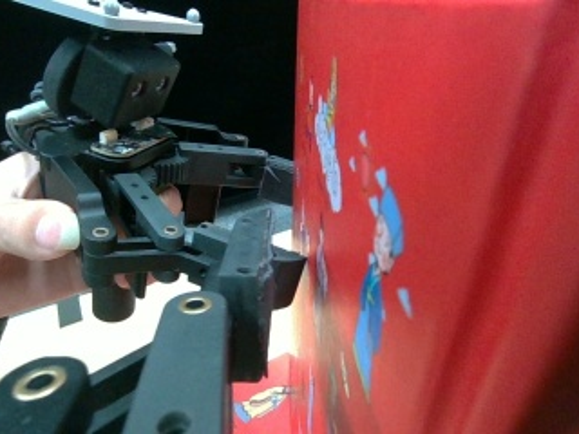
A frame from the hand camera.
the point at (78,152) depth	15.8cm.
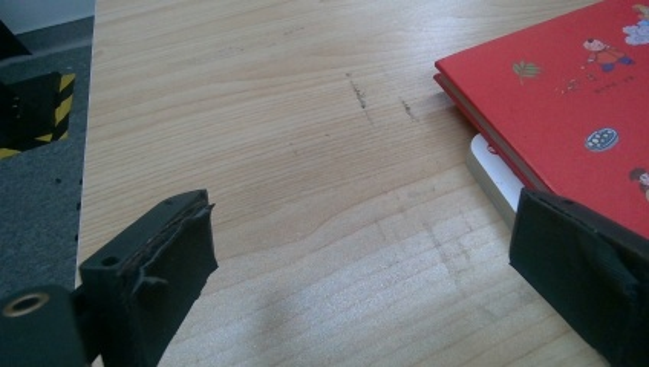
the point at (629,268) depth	6.1cm.
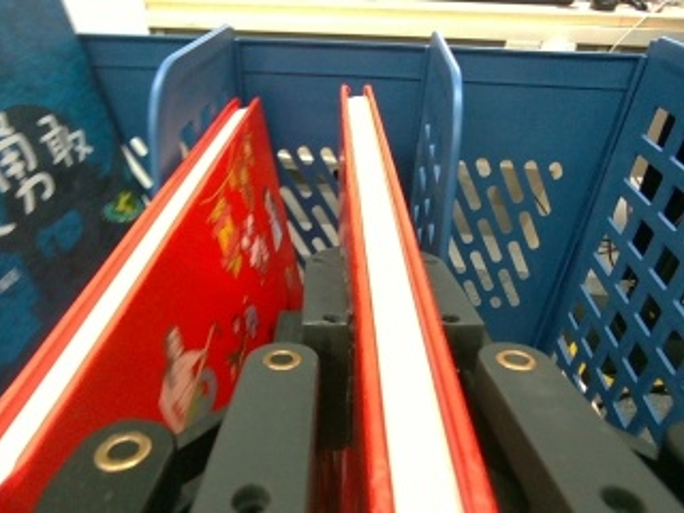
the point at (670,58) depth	16.5cm.
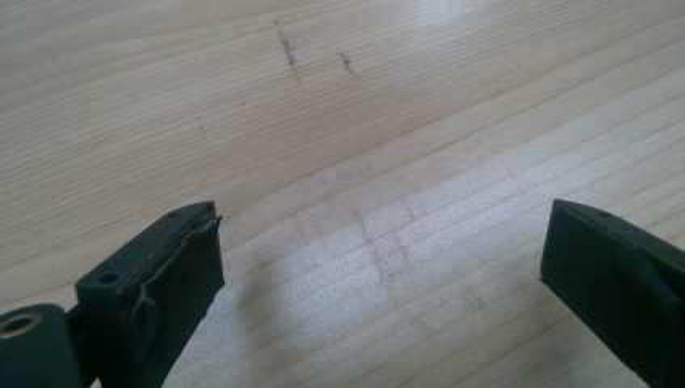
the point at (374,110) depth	13.3cm.
